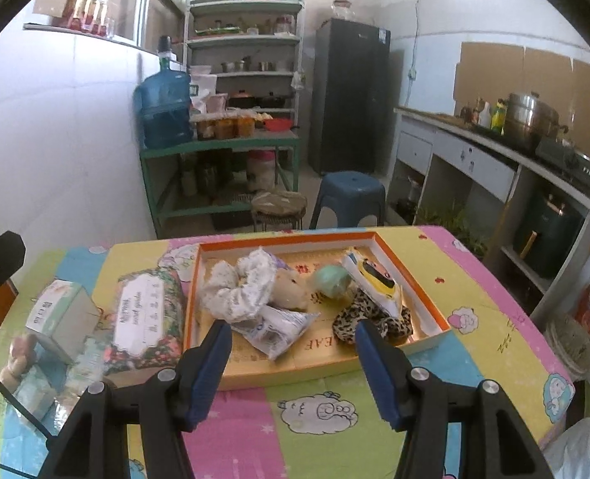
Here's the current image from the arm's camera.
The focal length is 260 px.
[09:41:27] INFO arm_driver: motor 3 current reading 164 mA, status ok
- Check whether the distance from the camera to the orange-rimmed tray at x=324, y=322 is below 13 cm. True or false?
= false
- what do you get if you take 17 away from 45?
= 45 minus 17 is 28.
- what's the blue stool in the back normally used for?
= sitting on
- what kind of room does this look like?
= a kitchen
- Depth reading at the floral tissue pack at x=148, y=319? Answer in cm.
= 22.1
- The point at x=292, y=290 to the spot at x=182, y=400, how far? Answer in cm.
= 23.6
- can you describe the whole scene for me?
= a table with a colourful cartoon sheep cloth holds an orange-rimmed tray with a scrunchie-like cloth, packets and other small items, with boxes to its left. behind it are a green table with a big water jug, metal shelves, a dark fridge and a blue stool. a counter with a large steel pot runs along the right, and two dark gripper fingers show at the front.
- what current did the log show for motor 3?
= 164 mA
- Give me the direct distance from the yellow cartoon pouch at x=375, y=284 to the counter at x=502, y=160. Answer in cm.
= 85.6
